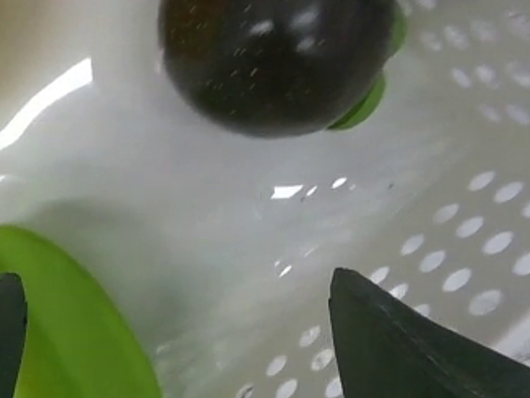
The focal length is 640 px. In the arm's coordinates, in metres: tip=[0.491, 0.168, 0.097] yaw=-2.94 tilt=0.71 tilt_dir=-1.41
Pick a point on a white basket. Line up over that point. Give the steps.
White basket: at (524, 151)
Where the gripper would land: (176, 225)
Gap right in the picture ≈ 0.106 m
Gap up in the picture ≈ 0.026 m
Picture right, in the arm's axes = (cos(yaw), sin(yaw)) = (cos(-2.94), sin(-2.94)) = (-0.980, -0.200)
Picture up, in the arm's axes = (-sin(yaw), cos(yaw)) = (0.200, -0.980)
Move = gap right × picture right + gap up × picture up = 0.106 × (-0.980, -0.200) + 0.026 × (0.200, -0.980) = (-0.099, -0.047) m
Target = tip + move = (0.491, 0.168) + (-0.099, -0.047) = (0.392, 0.121) m
Length of the move = √((-0.099)² + (-0.047)²) = 0.110 m
Lined up before moving (within 0.02 m)? 0.110 ≥ 0.02, so no
